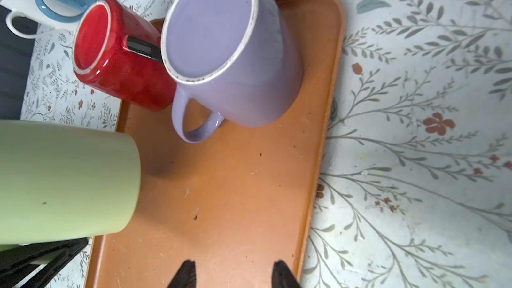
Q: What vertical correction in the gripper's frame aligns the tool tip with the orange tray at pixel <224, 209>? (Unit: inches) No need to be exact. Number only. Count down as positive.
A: 2
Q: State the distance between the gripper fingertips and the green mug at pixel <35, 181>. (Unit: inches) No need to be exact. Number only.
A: 5
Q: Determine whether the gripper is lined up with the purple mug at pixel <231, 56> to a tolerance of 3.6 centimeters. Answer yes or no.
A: no
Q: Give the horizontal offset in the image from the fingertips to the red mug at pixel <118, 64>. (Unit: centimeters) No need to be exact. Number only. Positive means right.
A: -10
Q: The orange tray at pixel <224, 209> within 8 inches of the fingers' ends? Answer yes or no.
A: yes
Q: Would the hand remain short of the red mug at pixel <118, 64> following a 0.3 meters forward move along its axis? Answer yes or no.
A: no
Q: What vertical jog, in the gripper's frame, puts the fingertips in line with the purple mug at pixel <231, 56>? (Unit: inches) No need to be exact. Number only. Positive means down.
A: -3
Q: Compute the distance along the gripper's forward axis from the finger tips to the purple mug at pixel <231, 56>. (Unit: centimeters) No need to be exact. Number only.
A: 7
